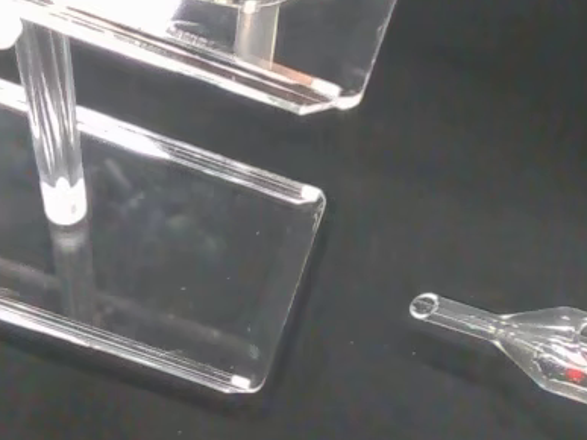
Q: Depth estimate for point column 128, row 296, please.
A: Approximately 37.9 centimetres.
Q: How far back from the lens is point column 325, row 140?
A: Approximately 42.9 centimetres.
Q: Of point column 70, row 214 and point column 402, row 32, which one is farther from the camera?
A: Point column 402, row 32.
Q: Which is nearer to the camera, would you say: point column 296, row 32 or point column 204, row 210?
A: Point column 296, row 32.
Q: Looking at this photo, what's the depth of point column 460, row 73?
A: Approximately 45.9 centimetres.
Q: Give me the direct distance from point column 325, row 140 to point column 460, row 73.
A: Approximately 8.4 centimetres.
